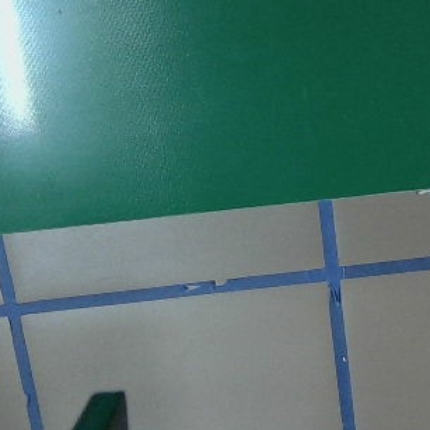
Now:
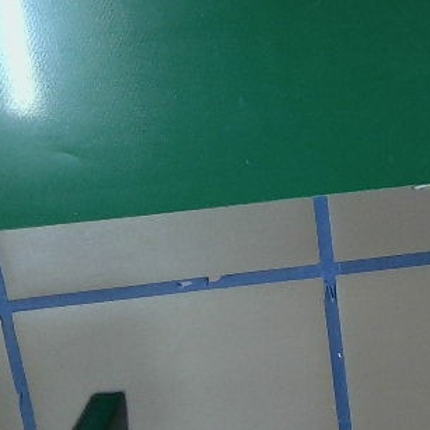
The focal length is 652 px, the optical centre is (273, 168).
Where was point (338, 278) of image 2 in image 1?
[342, 282]
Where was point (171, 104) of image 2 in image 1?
[180, 110]
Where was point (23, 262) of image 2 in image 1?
[32, 266]
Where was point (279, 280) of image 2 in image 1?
[284, 284]
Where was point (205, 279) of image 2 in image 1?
[211, 283]
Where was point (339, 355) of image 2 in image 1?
[343, 358]
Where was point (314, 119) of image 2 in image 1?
[320, 125]
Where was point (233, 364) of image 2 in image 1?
[238, 368]
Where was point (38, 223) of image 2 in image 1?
[48, 226]
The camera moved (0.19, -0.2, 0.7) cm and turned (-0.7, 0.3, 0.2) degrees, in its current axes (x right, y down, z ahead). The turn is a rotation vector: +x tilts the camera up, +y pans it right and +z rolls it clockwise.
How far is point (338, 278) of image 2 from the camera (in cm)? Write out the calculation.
In image 1: (342, 282)
Lens distortion: small
Without the rotation = (342, 282) rotated by (0.7, -0.3, -0.2) degrees = (339, 274)
Disparity in y = 274 − 278 = -4 px, too small to triangulate
Depth by eye ≈ 47.9 cm
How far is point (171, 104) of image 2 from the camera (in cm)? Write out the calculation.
In image 1: (180, 110)
Lens distortion: small
Without the rotation = (180, 110) rotated by (0.7, -0.3, -0.2) degrees = (176, 102)
Disparity in x = 176 − 171 = 5 px, too small to triangulate
Depth by eye ≈ 38.4 cm
